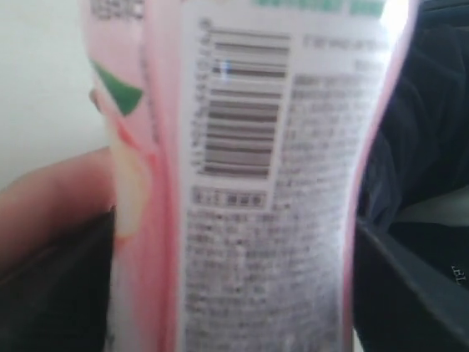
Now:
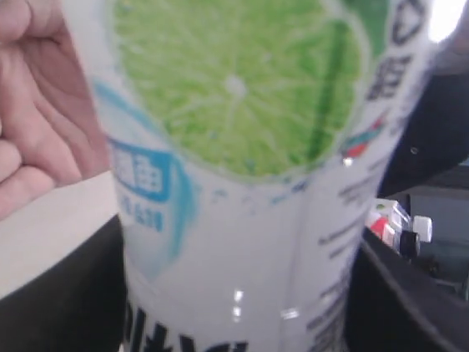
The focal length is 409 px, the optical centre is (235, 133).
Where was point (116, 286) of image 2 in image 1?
on the gripper
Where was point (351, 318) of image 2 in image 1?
on the gripper
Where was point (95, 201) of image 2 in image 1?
out of view
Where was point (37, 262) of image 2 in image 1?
out of view
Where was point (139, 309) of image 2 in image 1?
moved
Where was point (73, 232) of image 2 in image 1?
out of view
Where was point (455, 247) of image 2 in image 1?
out of view
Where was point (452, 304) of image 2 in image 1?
on the gripper
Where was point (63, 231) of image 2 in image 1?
out of view
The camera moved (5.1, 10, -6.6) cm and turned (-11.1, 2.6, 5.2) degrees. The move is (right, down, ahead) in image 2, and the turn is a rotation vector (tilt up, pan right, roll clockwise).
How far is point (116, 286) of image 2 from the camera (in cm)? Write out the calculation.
Same point in image 1: it moves with the camera, so can't triangulate
Depth by eye: about 9.8 cm
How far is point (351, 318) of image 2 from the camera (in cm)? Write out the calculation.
Same point in image 1: it moves with the camera, so can't triangulate
Depth by eye: about 10.0 cm
